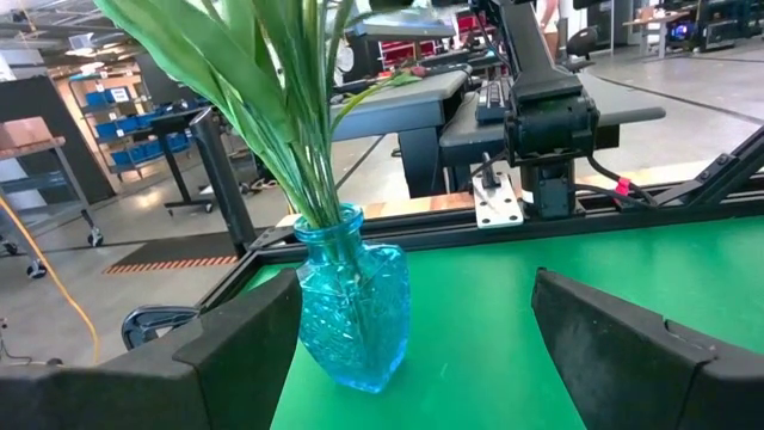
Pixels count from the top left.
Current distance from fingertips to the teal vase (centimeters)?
13.3 cm
